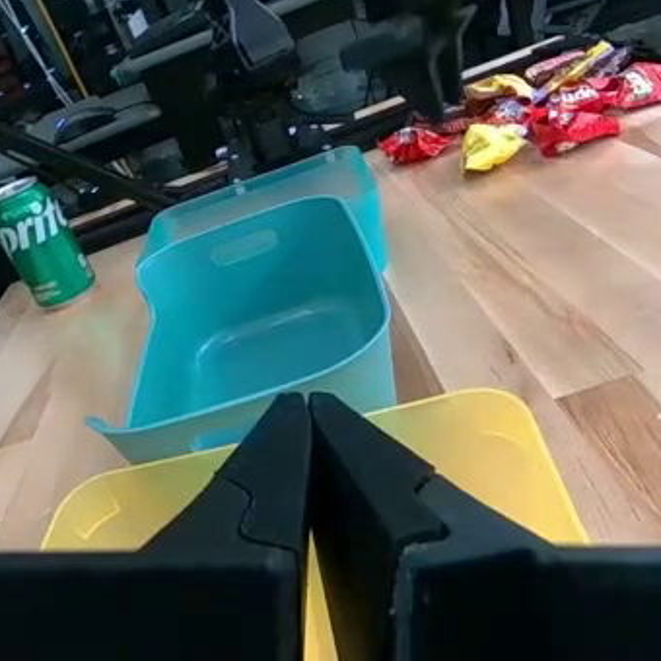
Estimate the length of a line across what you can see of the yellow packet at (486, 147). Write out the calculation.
Real span ≈ 4.8 cm
Edge pixels: (463, 147), (520, 147)
Span in the image = 520 - 463 = 57 px
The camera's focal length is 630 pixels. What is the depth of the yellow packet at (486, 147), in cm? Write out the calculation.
Distance = focal length · real span / span in the image = 630 · 4.8 / 57 = 53.1 cm
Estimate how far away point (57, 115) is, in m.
1.576
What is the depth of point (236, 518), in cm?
6.3
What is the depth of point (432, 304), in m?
0.410
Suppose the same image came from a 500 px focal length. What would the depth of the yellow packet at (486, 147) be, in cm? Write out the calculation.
Distance = focal length · real span / span in the image = 500 · 4.8 / 57 = 42.1 cm
